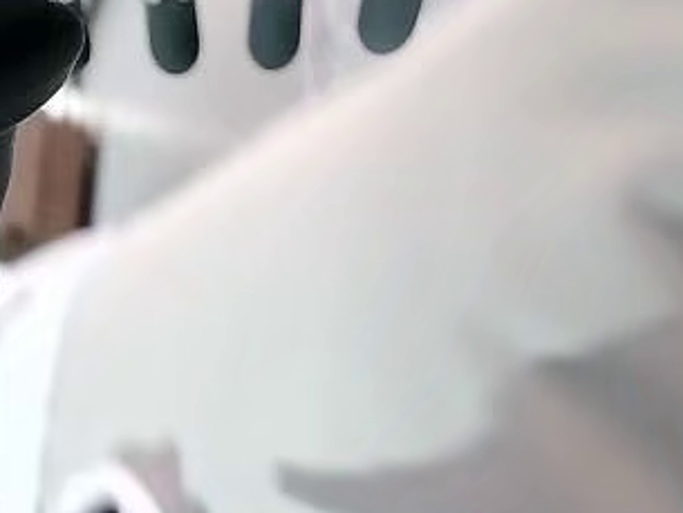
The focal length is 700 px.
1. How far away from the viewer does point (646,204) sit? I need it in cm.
Point (646,204) sits about 35.8 centimeters away.
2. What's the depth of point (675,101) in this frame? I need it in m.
It's 0.375 meters away.
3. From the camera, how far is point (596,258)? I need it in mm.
352 millimeters, roughly.
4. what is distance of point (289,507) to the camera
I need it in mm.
Around 392 millimeters.
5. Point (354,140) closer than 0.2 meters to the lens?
No
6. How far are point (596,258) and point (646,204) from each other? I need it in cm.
About 3.3 centimeters.
